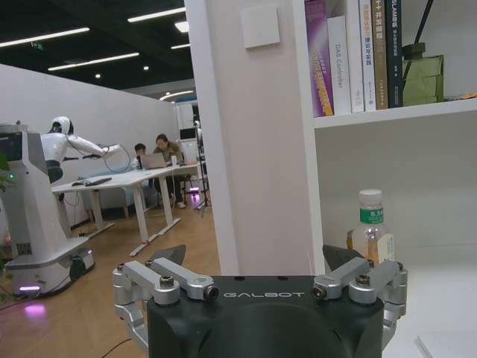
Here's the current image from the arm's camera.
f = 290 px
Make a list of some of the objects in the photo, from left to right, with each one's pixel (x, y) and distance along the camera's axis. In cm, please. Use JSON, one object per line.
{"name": "green plant", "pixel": [4, 180], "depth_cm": 209.5}
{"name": "green plant", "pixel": [4, 295], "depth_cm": 233.3}
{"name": "white table", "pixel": [133, 179], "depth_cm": 320.1}
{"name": "laptop", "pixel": [150, 161], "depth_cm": 433.2}
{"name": "white wall switch", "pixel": [260, 27], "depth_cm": 70.1}
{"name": "book", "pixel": [315, 10], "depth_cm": 51.3}
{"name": "book", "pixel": [337, 36], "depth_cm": 51.4}
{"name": "book", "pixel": [354, 46], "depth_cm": 50.9}
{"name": "book", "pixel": [367, 19], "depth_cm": 49.8}
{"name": "clear plastic bottle", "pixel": [372, 239], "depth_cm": 52.4}
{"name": "book", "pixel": [381, 39], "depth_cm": 50.0}
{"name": "book", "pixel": [397, 74], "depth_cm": 50.6}
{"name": "white table", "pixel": [442, 285], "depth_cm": 56.7}

